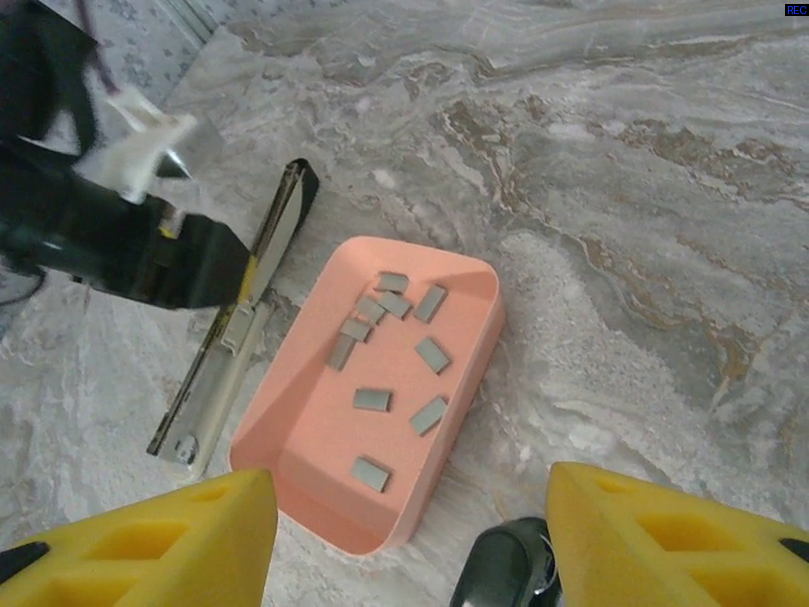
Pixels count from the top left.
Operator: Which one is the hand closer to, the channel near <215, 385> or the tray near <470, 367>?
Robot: tray
